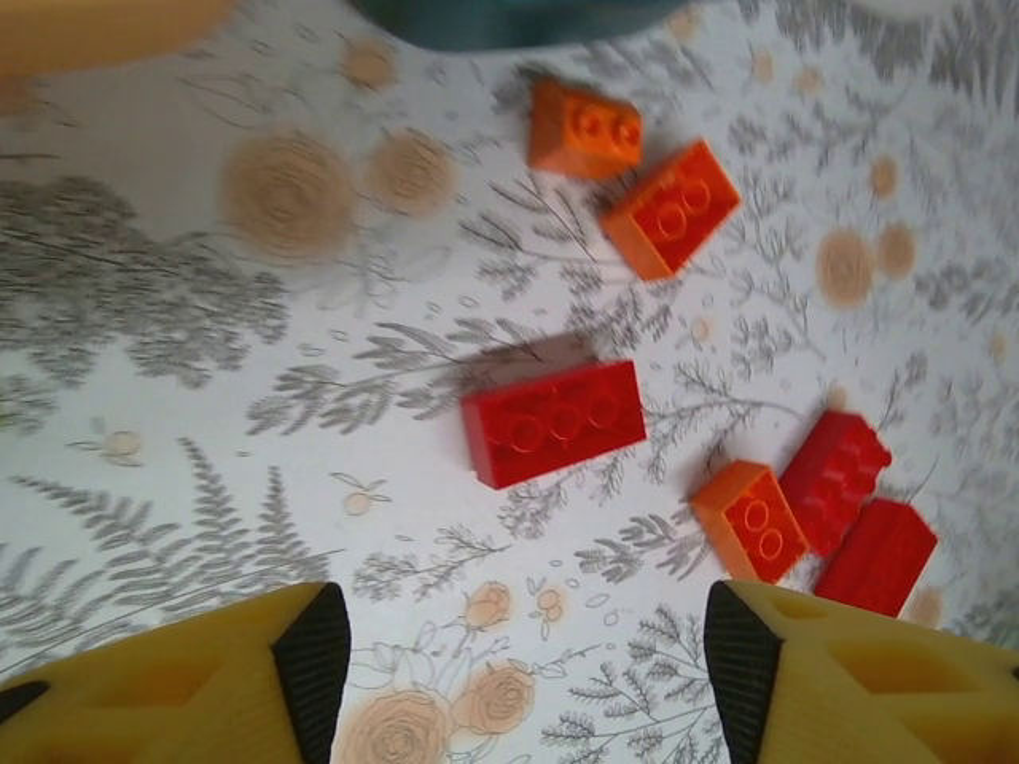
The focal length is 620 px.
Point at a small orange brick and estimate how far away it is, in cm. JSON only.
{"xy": [585, 134], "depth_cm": 20.8}
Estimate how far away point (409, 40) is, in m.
0.209
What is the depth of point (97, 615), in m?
0.184
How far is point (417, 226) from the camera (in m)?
0.218
